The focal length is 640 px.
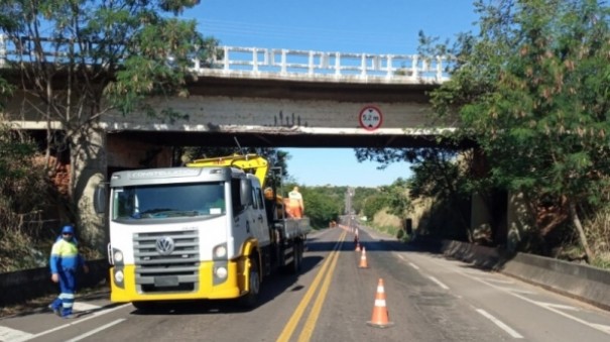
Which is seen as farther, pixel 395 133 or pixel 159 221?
pixel 395 133

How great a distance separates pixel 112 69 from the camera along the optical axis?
2084 centimetres

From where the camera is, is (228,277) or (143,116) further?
(143,116)

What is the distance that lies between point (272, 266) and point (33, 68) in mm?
10913

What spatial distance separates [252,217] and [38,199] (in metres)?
10.7

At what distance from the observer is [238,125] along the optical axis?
82.1 feet

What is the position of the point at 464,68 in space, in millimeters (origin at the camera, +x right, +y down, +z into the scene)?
(5763, -3721, 23188)

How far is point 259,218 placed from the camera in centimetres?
1430

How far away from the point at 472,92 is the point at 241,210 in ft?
45.9

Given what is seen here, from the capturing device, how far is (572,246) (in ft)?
75.6

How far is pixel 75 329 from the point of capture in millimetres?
10398

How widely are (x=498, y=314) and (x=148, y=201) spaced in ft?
22.7

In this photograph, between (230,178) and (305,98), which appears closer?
(230,178)

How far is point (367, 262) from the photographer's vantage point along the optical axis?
26.2 meters

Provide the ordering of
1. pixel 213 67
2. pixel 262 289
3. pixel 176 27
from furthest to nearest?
pixel 213 67
pixel 176 27
pixel 262 289

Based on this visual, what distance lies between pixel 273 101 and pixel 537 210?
1303cm

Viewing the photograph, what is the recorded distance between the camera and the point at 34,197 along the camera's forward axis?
67.7ft

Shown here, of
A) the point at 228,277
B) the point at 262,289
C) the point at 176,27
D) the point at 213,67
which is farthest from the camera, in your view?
the point at 213,67

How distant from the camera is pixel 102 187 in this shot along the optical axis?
11953mm

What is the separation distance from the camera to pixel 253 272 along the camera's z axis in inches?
500

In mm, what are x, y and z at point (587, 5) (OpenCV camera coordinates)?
(7330, -4293, 16641)

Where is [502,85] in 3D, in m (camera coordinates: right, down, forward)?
(5.56, -2.41, 18.05)

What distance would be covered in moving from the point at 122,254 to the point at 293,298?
162 inches
